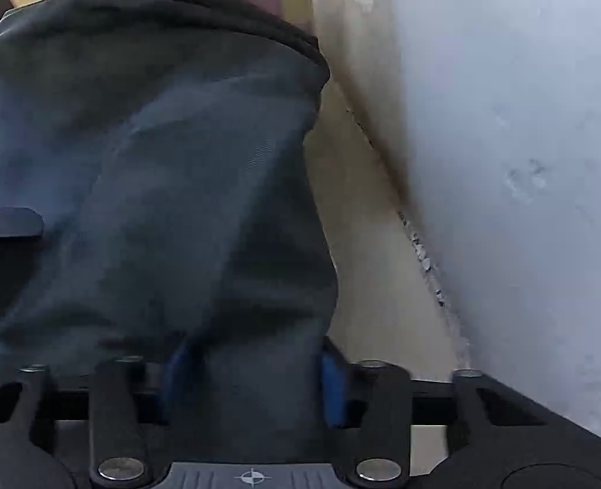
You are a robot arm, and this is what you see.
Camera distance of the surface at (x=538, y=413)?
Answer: About 7 centimetres from the camera.
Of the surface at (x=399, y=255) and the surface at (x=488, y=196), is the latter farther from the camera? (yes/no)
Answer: No.
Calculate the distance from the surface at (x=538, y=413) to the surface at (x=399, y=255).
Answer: ~15 centimetres
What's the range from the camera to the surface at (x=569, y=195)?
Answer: The depth is 10 centimetres.
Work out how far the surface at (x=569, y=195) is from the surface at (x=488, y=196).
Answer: I'd say 5 centimetres.
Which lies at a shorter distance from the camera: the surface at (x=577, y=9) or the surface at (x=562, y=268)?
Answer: The surface at (x=577, y=9) is closer to the camera.
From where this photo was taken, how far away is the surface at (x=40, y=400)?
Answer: Looks like 7 centimetres.
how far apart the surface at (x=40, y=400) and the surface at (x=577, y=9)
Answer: Roughly 14 centimetres.
